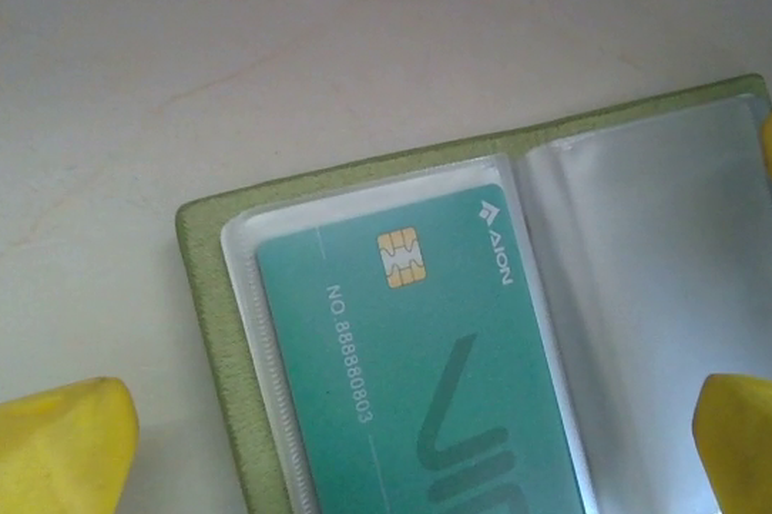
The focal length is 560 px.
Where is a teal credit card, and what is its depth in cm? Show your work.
Position in the image: (429, 417)
Endpoints: (298, 420), (546, 358)
Size in the image = √((546 - 298)² + (420 - 358)²) = 256 px
Actual size ≈ 5.3 cm
Depth = focal length · actual size / size in the image = 560 · 5.3 / 256 = 11.6 cm
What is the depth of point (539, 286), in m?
0.125
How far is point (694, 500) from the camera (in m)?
0.134
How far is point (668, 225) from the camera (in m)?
0.140
